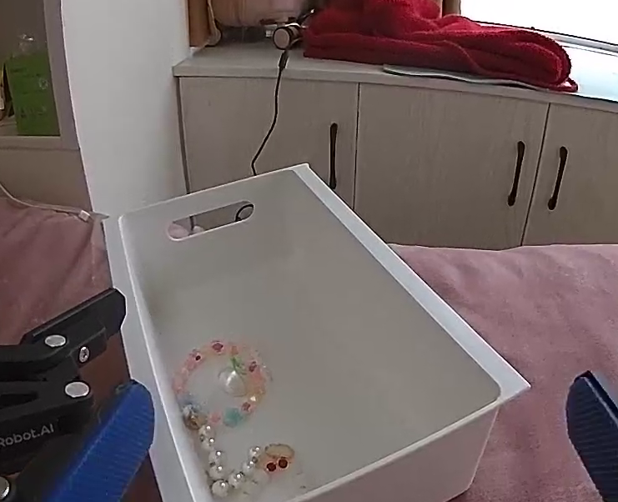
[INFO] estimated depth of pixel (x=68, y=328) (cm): 16.3
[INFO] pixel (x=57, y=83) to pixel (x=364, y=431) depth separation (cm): 28.0
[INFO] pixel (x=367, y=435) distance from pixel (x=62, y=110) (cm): 58.4
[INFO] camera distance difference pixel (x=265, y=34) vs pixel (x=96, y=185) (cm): 41.3
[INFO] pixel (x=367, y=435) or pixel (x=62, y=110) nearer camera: pixel (x=367, y=435)
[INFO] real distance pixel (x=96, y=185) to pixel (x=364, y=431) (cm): 57.4
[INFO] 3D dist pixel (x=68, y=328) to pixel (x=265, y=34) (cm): 111.5
